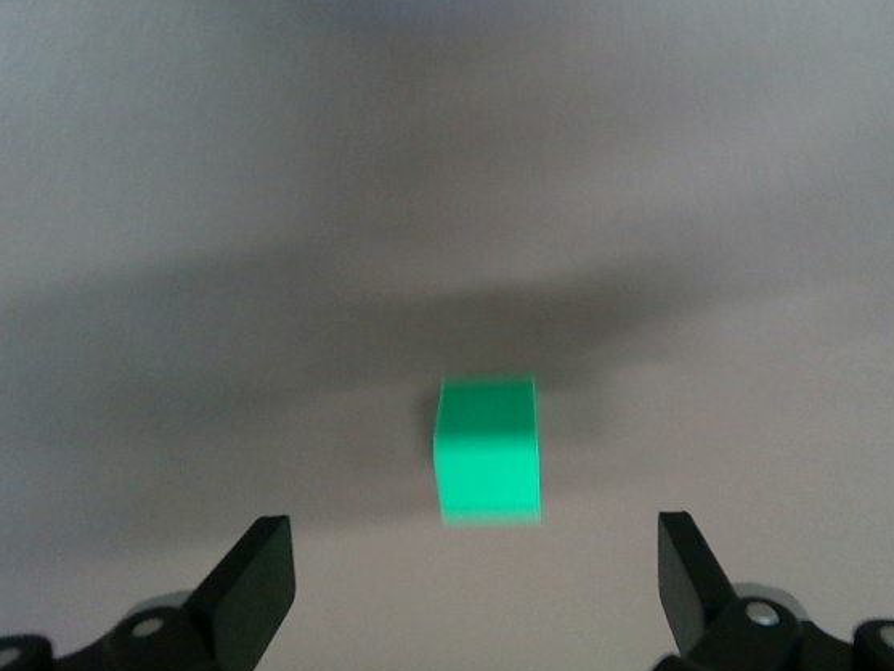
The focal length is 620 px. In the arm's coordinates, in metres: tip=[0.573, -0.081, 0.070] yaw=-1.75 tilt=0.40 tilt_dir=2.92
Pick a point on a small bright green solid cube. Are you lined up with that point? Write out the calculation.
Small bright green solid cube: pixel (487, 426)
Where the gripper would land: (489, 351)
Error right in the image ≈ 0.000 m
Error up in the image ≈ -0.013 m
Image right, in the arm's axes = (cos(yaw), sin(yaw)) = (cos(-1.75), sin(-1.75)) = (-0.178, -0.984)
Image up, in the arm's axes = (-sin(yaw), cos(yaw)) = (0.984, -0.178)
Move = error right × image right + error up × image up = 0.000 × (-0.178, -0.984) + (-0.013) × (0.984, -0.178) = (-0.013, 0.002) m
New position = tip + move = (0.573, -0.081) + (-0.013, 0.002) = (0.560, -0.079) m
Distance to move = √((-0.013)² + 0.002²) = 0.013 m
Lined up (within 0.02 m)? 0.013 < 0.02, so yes
